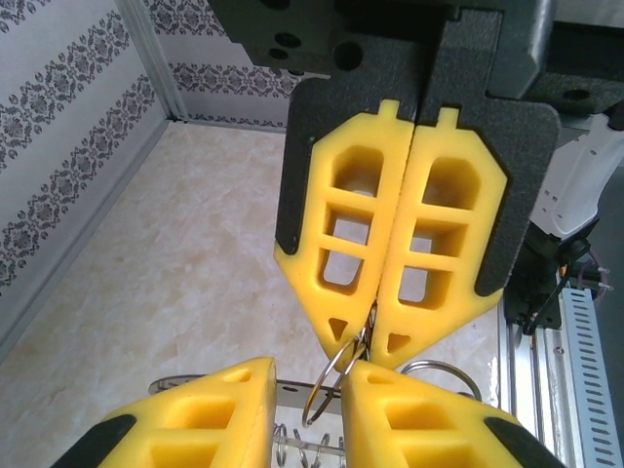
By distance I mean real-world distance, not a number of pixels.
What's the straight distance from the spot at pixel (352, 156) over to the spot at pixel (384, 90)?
0.6 inches

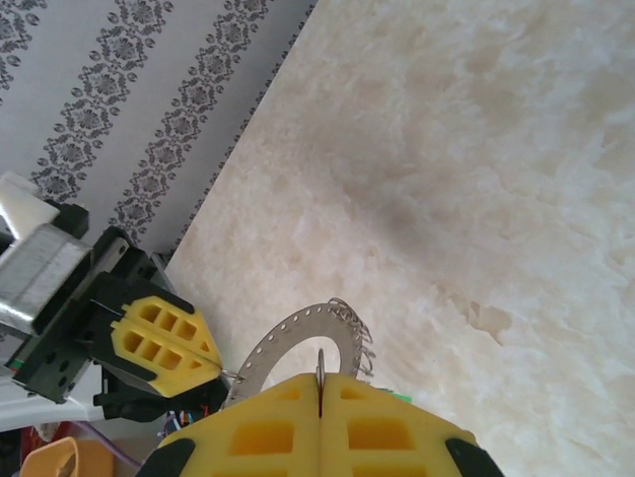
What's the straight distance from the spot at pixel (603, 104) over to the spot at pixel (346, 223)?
10.9 inches

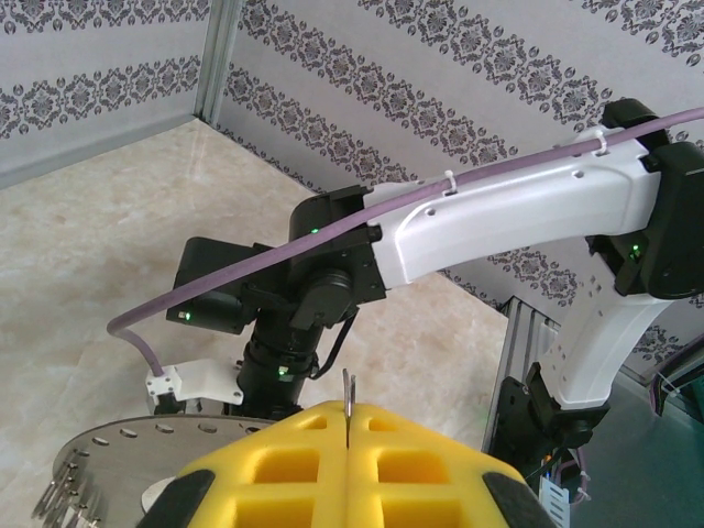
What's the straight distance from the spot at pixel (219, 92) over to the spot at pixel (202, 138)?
5.1 inches

